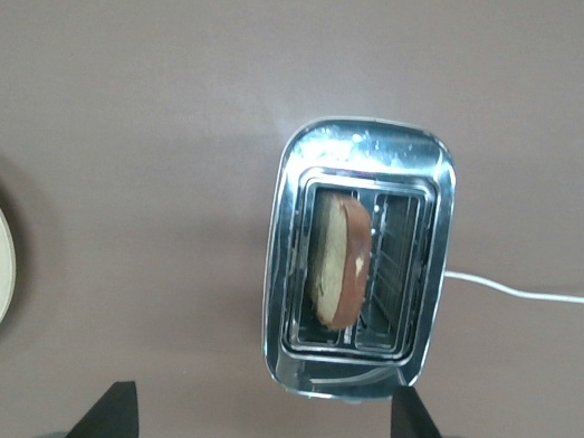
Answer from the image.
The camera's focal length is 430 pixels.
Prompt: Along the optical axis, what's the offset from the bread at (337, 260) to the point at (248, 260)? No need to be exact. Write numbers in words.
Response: Twenty-two centimetres

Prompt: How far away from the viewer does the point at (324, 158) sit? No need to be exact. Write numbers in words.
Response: Thirty-six centimetres

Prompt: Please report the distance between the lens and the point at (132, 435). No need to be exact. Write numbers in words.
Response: Fifteen centimetres

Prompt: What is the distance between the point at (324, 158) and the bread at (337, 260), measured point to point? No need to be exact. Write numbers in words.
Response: Nine centimetres

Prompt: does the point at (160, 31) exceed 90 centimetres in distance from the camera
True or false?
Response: False

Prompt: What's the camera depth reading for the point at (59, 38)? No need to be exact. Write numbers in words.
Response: Fifty-two centimetres

